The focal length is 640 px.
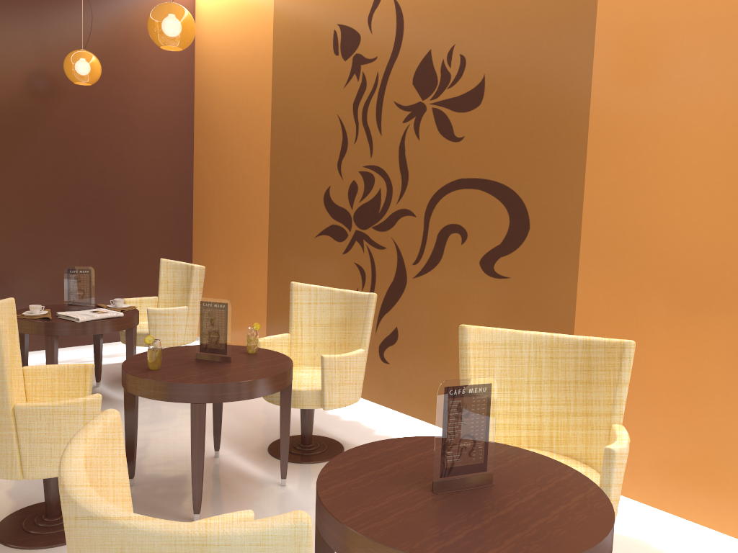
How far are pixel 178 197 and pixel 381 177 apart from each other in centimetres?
302

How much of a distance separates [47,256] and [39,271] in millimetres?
153

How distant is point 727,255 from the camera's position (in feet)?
9.38

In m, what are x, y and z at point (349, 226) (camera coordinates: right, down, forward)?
(-0.15, -0.38, 4.87)

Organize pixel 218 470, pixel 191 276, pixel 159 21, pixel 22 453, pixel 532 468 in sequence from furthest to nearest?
pixel 191 276 → pixel 159 21 → pixel 218 470 → pixel 22 453 → pixel 532 468

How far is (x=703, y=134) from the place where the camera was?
9.57 feet

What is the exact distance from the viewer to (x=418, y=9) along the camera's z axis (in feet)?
13.9

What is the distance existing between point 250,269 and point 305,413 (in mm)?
2350

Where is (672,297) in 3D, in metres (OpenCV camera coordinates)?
(1.45, 0.10, 3.05)

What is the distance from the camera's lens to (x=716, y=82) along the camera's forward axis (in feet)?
9.42

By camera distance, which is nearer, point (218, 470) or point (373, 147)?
point (218, 470)

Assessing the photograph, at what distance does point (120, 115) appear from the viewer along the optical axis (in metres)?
6.26

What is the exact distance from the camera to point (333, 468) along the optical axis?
2034mm

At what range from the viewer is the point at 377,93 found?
180 inches

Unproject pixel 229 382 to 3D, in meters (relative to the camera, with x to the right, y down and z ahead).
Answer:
(-0.65, 0.50, 2.99)

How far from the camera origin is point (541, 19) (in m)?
3.54

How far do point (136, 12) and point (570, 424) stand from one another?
5697mm

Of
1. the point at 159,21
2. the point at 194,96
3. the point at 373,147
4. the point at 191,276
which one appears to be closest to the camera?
the point at 159,21

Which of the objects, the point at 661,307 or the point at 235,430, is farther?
the point at 235,430

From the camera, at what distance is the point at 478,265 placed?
12.9 ft

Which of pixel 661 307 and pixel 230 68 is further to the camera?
pixel 230 68

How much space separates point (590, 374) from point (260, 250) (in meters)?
3.72

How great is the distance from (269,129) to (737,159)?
3.88m
